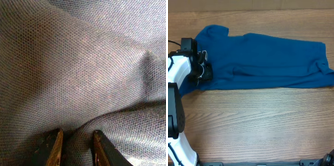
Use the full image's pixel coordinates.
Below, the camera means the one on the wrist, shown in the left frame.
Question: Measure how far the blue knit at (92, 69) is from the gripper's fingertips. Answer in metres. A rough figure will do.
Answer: approx. 0.04 metres

